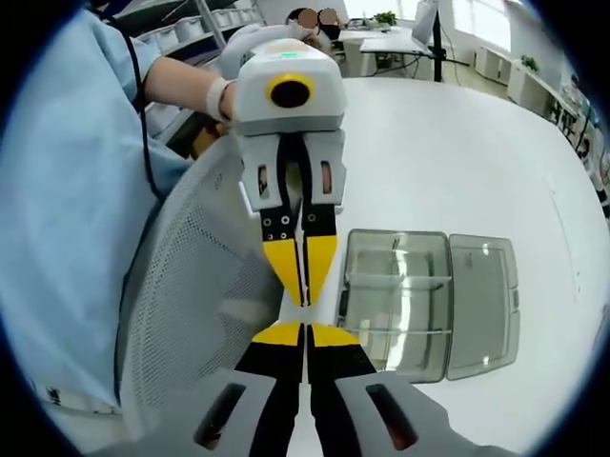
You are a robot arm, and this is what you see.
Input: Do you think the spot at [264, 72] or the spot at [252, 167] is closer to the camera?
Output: The spot at [264, 72]
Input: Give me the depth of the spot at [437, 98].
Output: Approx. 38.7 centimetres
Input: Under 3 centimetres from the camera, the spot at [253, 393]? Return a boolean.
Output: False
